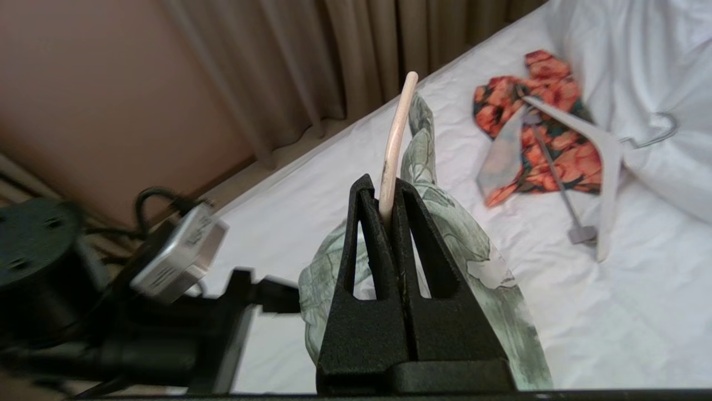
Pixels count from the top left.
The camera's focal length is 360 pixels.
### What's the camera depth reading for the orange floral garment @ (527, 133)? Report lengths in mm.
roughly 856 mm

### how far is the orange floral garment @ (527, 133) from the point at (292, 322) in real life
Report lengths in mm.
roughly 692 mm

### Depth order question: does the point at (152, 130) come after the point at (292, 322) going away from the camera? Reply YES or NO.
YES

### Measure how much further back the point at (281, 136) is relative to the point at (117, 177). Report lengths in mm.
roughly 467 mm

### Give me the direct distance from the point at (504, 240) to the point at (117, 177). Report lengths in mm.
roughly 1603 mm

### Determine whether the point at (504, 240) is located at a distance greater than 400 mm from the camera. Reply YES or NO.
YES

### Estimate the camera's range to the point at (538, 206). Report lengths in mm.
roughly 784 mm

